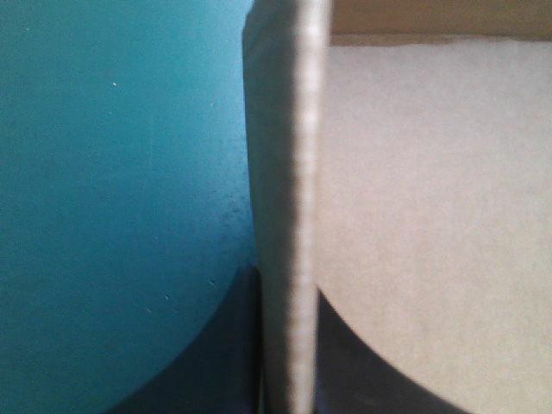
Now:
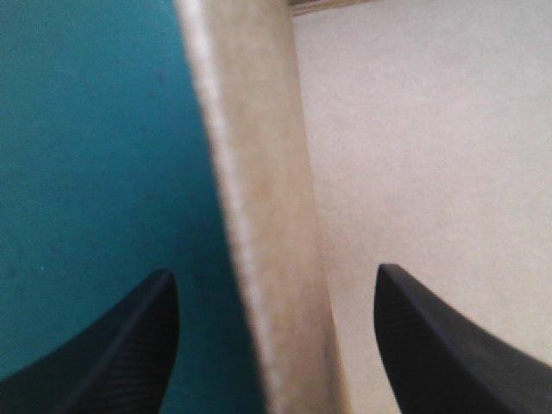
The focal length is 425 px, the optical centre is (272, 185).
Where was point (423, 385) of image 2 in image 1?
on the gripper
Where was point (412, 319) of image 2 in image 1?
on the gripper
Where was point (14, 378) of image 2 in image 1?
on the gripper
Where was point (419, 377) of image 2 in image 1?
on the gripper
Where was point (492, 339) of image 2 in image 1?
on the gripper
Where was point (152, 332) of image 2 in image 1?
on the gripper
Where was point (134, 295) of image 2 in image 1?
on the gripper
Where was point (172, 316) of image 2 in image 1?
on the gripper
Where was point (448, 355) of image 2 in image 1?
on the gripper
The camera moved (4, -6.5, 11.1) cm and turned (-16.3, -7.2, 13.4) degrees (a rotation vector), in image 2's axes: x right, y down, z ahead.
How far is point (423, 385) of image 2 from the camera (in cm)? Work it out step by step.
Match in image 1: it moves with the camera, so can't triangulate
Depth by eye ~ 8.7 cm
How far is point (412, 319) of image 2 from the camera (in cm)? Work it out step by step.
Match in image 1: it moves with the camera, so can't triangulate
Depth by eye ~ 9.2 cm
